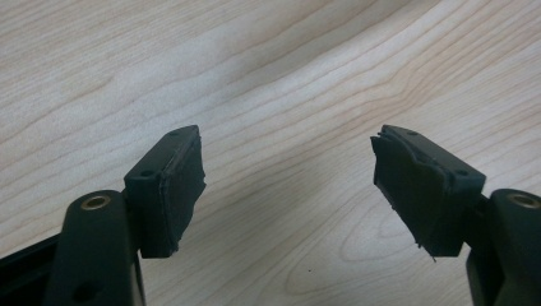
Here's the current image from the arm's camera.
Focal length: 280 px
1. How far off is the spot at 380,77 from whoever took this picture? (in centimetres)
Roughly 14.3 centimetres.
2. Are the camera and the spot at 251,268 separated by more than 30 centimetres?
No.
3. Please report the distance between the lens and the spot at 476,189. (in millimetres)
Roughly 70 millimetres.
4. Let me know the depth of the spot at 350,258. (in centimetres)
Roughly 13.0 centimetres.
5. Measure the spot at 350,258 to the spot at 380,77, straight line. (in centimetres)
Roughly 9.2 centimetres.
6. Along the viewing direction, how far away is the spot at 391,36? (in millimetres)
Roughly 147 millimetres.
